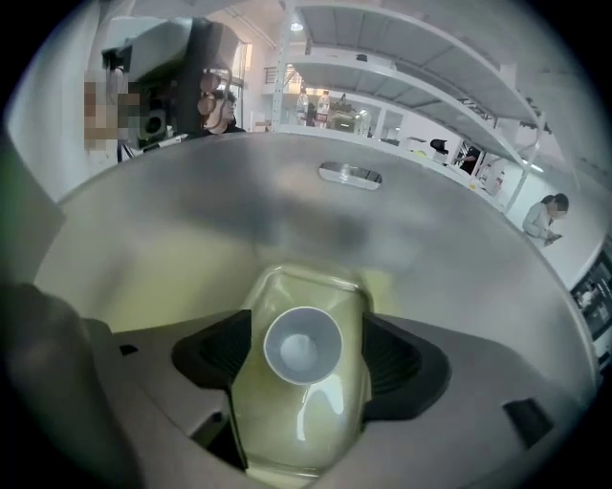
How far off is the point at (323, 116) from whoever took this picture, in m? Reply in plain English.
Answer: The distance between the lens and the point at (323, 116) is 0.672 m.
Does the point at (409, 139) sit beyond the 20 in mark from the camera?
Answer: Yes
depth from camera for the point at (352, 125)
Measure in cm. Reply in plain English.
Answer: The point at (352, 125) is at a depth of 66.1 cm.
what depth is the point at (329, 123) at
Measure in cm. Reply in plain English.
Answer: The z-distance from the camera to the point at (329, 123) is 69.4 cm.
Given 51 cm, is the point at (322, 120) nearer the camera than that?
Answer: No
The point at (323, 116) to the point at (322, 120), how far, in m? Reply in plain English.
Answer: The segment joining the point at (323, 116) and the point at (322, 120) has a length of 0.029 m.
